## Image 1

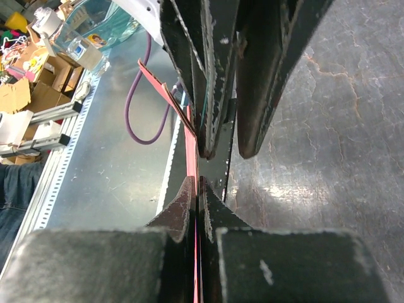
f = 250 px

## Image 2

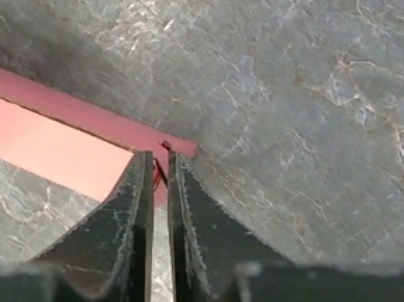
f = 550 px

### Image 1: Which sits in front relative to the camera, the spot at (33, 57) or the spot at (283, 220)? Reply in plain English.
The spot at (283, 220) is in front.

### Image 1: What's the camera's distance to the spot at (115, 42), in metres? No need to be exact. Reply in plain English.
The spot at (115, 42) sits about 0.77 m away.

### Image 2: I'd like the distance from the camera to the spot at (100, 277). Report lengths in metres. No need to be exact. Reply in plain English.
That's 0.07 m.

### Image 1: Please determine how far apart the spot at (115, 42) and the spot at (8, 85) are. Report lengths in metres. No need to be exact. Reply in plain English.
I get 1.91 m.

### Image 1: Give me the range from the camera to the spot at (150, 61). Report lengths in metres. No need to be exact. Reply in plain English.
0.64 m or so.

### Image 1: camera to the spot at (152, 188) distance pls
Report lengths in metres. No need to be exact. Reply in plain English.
It's about 0.46 m away.

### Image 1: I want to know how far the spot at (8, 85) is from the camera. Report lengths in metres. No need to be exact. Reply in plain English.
The camera is 2.08 m from the spot at (8, 85).

